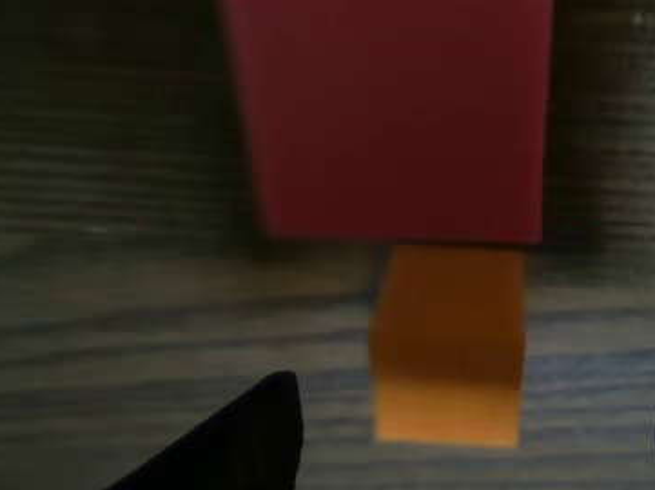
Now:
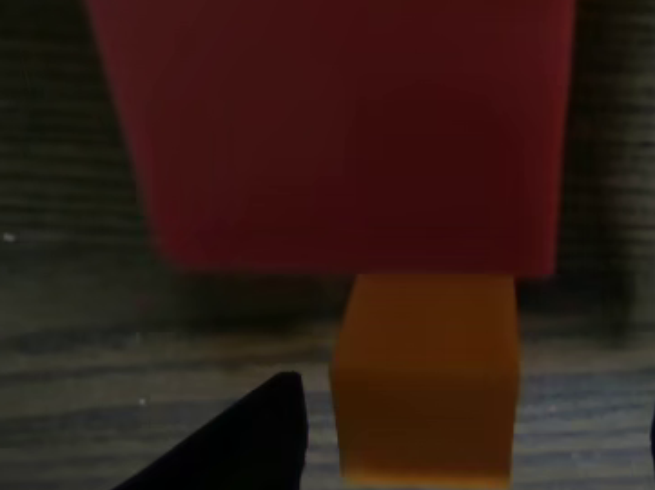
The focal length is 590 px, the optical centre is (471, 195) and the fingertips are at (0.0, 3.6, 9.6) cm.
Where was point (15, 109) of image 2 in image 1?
[109, 122]
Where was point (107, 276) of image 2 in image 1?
[175, 263]
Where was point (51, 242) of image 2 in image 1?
[129, 233]
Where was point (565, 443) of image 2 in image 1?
[569, 418]
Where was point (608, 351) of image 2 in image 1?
[606, 332]
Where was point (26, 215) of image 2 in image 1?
[110, 210]
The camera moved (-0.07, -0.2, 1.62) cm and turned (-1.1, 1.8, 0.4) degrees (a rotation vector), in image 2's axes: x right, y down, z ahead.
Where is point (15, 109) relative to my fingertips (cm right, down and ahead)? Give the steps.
Match in image 1: (109, 122)
Lens distortion: small
Without the rotation = (109, 122) rotated by (1.1, -1.8, -0.4) degrees = (81, 112)
Shift in x = 81 - 15 = 66 px
Pixels from centre = 81 - 471 = -390 px
Depth = (focal length * move right - pixels from centre * move ahead) / shift = (590 * (-0.07) - (-390) * 1.62) / 66 = (-41.3 - (-631.8)) / 66 = 590.5 / 66 = 8.9 cm
Right of the camera = (x - centre x) * depth / focal length = (15 - 471) * 8.9 / 590 = -6.9 cm
Down from the camera = (y - centre y) * depth / focal length = (109 - 195) * 8.9 / 590 = -1.3 cm
From the fingertips = (right, down, depth) - fingertips = (-6.9, -1.3, 8.9) - (0.0, 3.6, 9.6) = (-6.9, -4.9, -0.7) cm
Between the fingers? no
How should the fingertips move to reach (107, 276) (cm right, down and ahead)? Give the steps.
Match in image 1: (175, 263)
Lens distortion: small
Without the rotation = (175, 263) rotated by (1.1, -1.8, -0.4) degrees = (153, 255)
Shift in x = 153 - 107 = 46 px
Pixels from centre = 153 - 471 = -318 px
Depth = (focal length * move right - pixels from centre * move ahead) / shift = (590 * (-0.07) - (-318) * 1.62) / 46 = (-41.3 - (-515.16)) / 46 = 473.86 / 46 = 10.3 cm
Right of the camera = (x - centre x) * depth / focal length = (107 - 471) * 10.3 / 590 = -6.4 cm
Down from the camera = (y - centre y) * depth / focal length = (276 - 195) * 10.3 / 590 = 1.4 cm
From the fingertips = (right, down, depth) - fingertips = (-6.4, 1.4, 10.3) - (0.0, 3.6, 9.6) = (-6.4, -2.2, 0.7) cm
Between the fingers? no
